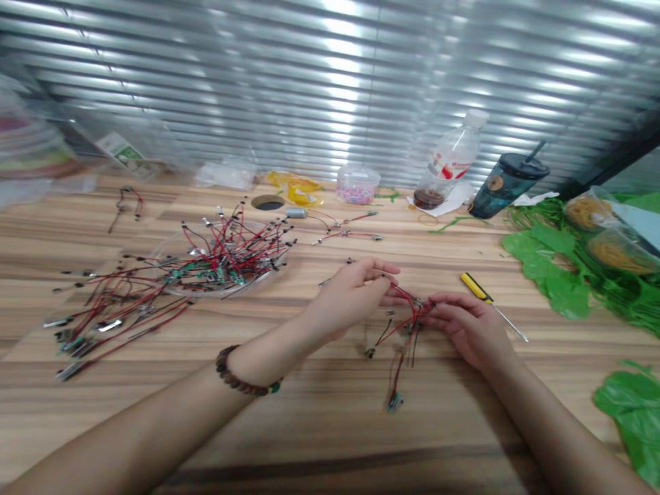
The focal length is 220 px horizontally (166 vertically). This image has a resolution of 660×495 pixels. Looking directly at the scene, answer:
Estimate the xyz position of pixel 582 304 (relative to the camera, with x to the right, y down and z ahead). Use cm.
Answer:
(40.3, 12.5, 26.6)

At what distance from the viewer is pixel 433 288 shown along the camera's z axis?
1.038 feet

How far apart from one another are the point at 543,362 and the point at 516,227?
345mm

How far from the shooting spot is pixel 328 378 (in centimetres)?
24.3

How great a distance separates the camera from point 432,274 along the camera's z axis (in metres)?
0.327

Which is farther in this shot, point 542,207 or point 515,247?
point 542,207

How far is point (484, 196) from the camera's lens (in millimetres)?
383

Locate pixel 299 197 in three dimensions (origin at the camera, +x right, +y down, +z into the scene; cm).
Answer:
(-5.5, -12.7, 44.7)

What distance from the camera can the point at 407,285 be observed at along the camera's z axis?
0.322 meters

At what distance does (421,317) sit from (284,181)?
0.431 metres

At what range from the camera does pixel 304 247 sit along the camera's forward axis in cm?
37.7

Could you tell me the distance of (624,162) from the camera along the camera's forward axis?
32.0cm

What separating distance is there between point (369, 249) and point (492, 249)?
0.238 m

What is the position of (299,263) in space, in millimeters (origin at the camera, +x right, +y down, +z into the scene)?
(-43, 32, 356)

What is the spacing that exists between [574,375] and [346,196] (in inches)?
19.62

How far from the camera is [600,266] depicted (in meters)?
0.297

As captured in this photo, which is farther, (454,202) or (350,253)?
(454,202)

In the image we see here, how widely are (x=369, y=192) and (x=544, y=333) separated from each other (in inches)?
16.93

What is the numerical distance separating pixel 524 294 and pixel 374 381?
0.280 metres

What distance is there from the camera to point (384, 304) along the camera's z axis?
241 mm
